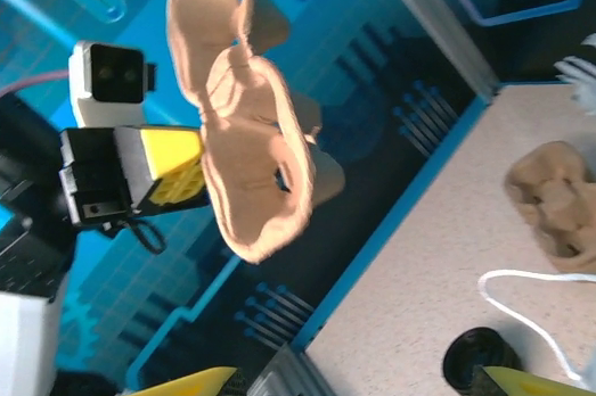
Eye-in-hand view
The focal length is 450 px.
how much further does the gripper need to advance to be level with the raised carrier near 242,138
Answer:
8.2 inches.
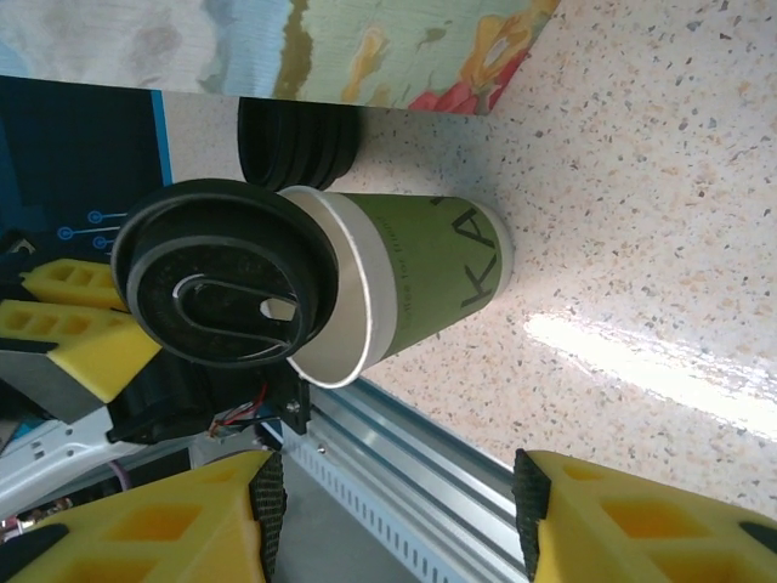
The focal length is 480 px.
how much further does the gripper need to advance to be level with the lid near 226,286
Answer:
3.2 inches.
